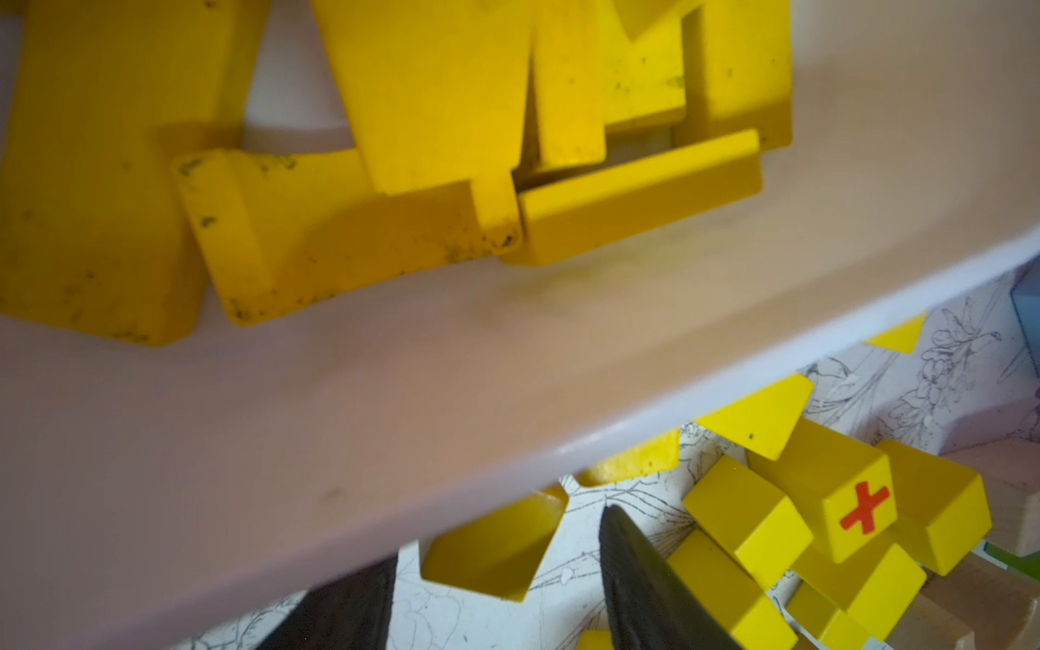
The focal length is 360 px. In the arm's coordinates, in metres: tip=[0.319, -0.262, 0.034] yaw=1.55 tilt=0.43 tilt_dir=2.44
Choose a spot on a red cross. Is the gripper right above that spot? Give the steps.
Red cross: at (861, 515)
Going straight down, the gripper lands at: (502, 525)
Offset right in the picture ≈ 0.121 m
Offset up in the picture ≈ -0.015 m, after correcting for the viewing angle (in raw pixels, the point is above the landing spot)
Picture right, in the arm's axes = (cos(yaw), sin(yaw)) = (cos(1.55), sin(1.55)) = (0.021, 1.000)
Picture up, in the arm's axes = (-sin(yaw), cos(yaw)) = (-1.000, 0.021)
Move = offset right * picture right + offset up * picture up = 0.121 * (0.021, 1.000) + (-0.015) * (-1.000, 0.021) = (0.018, 0.121) m
New position = tip + move = (0.319, -0.262) + (0.018, 0.121) = (0.337, -0.141) m
Length of the move = sqrt(0.018^2 + 0.121^2) = 0.122 m
Lined up (within 0.02 m)? 0.122 >= 0.02, so no
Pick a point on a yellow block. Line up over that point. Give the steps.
Yellow block: at (135, 73)
Going straight down, the gripper lands at: (502, 525)
Offset right in the picture ≈ -0.067 m
Offset up in the picture ≈ 0.096 m
Picture right, in the arm's axes = (cos(yaw), sin(yaw)) = (cos(1.55), sin(1.55)) = (0.021, 1.000)
Picture up, in the arm's axes = (-sin(yaw), cos(yaw)) = (-1.000, 0.021)
Move = offset right * picture right + offset up * picture up = -0.067 * (0.021, 1.000) + 0.096 * (-1.000, 0.021) = (-0.097, -0.065) m
New position = tip + move = (0.319, -0.262) + (-0.097, -0.065) = (0.222, -0.327) m
Length of the move = sqrt((-0.097)^2 + (-0.065)^2) = 0.117 m
Lined up already (within 0.02 m)? 0.117 >= 0.02, so no
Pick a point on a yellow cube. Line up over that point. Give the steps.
Yellow cube: at (738, 506)
Going straight down, the gripper lands at: (502, 525)
Offset right in the picture ≈ 0.084 m
Offset up in the picture ≈ -0.014 m, after correcting for the viewing angle (in raw pixels, the point is above the landing spot)
Picture right, in the arm's axes = (cos(yaw), sin(yaw)) = (cos(1.55), sin(1.55)) = (0.021, 1.000)
Picture up, in the arm's axes = (-sin(yaw), cos(yaw)) = (-1.000, 0.021)
Move = offset right * picture right + offset up * picture up = 0.084 * (0.021, 1.000) + (-0.014) * (-1.000, 0.021) = (0.016, 0.084) m
New position = tip + move = (0.319, -0.262) + (0.016, 0.084) = (0.335, -0.178) m
Length of the move = sqrt(0.016^2 + 0.084^2) = 0.086 m
Lined up already (within 0.02 m)? 0.086 >= 0.02, so no
